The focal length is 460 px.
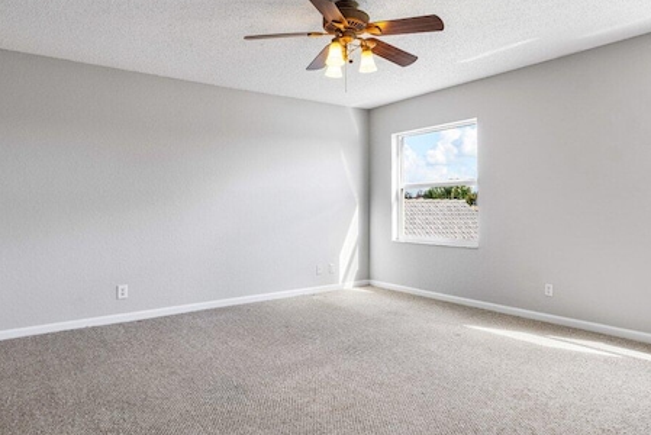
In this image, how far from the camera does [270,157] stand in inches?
207

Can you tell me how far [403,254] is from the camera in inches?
222

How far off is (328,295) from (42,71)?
357 cm

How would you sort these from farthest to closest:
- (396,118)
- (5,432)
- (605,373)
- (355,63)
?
(396,118) > (355,63) > (605,373) > (5,432)

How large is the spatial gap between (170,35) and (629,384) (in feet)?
12.9

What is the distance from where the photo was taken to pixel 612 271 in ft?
12.0

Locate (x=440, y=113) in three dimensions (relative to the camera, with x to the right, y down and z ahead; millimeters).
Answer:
(1305, -1177, 5132)

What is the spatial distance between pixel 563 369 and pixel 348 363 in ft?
4.62

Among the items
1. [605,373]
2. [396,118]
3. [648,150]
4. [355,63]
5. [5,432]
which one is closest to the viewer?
[5,432]

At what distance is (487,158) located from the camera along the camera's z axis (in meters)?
4.63

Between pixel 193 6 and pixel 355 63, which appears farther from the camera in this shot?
pixel 355 63

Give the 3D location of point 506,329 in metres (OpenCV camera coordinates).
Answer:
(1.57, 0.97, 3.87)

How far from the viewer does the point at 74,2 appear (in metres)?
2.99

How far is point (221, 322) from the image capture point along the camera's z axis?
4.22 m

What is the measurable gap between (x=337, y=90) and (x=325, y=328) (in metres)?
2.64

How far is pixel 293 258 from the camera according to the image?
17.8 ft

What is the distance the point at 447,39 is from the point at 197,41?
1959mm

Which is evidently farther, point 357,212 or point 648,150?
point 357,212

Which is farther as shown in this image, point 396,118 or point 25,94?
point 396,118

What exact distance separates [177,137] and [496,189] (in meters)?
3.26

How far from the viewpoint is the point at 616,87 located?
3596 mm

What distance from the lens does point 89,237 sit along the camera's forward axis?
13.8 feet

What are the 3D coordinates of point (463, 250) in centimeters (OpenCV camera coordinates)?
(150, 35, 489)
